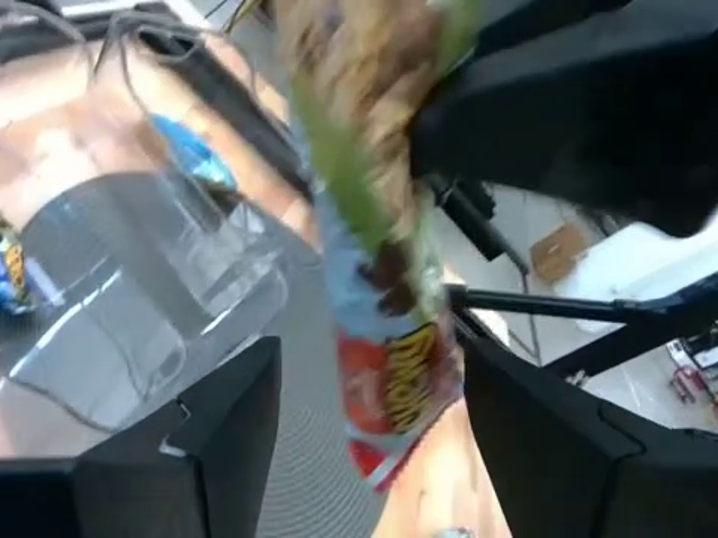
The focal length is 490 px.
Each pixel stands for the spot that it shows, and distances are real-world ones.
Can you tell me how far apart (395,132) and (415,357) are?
4.5cm

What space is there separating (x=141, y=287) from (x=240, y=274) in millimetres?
109

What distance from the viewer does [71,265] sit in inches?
13.20

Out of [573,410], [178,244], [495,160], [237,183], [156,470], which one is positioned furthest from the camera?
[237,183]

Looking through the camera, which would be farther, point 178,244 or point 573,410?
point 178,244

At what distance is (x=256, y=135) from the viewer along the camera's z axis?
0.648m

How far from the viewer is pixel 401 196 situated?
0.270ft

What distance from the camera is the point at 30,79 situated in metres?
0.404

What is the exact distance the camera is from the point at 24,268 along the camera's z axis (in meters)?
0.309

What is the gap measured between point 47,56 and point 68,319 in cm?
28.1

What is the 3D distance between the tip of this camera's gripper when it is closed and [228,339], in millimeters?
320

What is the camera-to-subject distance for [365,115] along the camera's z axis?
7.6 cm

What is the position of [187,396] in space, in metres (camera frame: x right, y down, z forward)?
(-0.027, 0.020, 0.074)

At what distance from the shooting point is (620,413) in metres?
0.073

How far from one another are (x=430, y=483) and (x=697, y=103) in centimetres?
47.4

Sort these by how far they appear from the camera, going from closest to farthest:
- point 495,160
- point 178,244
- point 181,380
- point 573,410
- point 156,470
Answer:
point 156,470
point 573,410
point 495,160
point 181,380
point 178,244

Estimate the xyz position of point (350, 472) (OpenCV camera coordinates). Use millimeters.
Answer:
(-8, 180, 423)

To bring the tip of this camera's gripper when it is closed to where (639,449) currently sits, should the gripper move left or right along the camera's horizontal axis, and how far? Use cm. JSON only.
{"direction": "right", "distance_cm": 3.2}

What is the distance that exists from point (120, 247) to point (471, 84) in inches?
14.15

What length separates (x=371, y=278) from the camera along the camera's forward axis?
0.086 meters

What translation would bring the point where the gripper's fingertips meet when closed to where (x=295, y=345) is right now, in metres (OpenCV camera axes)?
(-0.065, 0.054, 0.356)

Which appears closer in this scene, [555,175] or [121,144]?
[555,175]

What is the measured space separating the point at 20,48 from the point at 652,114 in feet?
1.671

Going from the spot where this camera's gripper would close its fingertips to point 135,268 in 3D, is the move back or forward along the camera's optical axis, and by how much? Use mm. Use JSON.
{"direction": "forward", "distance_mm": 266}

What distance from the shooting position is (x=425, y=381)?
0.105 m

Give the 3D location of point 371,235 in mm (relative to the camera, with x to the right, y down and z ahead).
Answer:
(2, -6, 83)

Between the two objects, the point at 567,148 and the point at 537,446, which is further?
the point at 567,148
